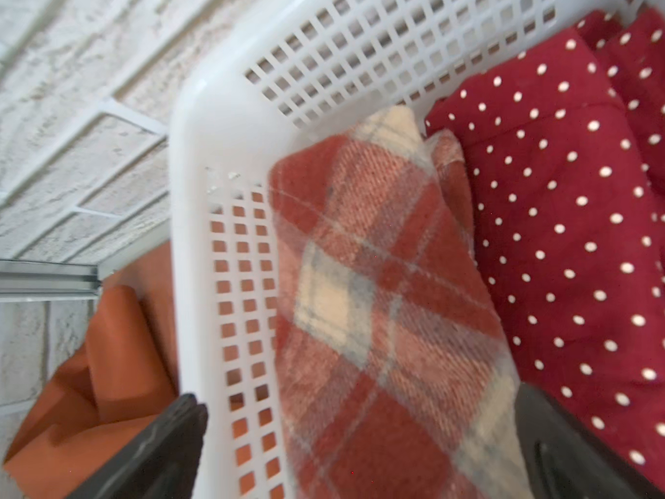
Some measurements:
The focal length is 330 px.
When the gripper slides sideways to push the dark red polka-dot skirt at (612, 243), which side of the gripper trails, left or right, from the camera's view?
left
Suppose a robot drags the dark red polka-dot skirt at (612, 243) a little to the left. Relative to the image, is that away from the centre or toward the centre?
toward the centre
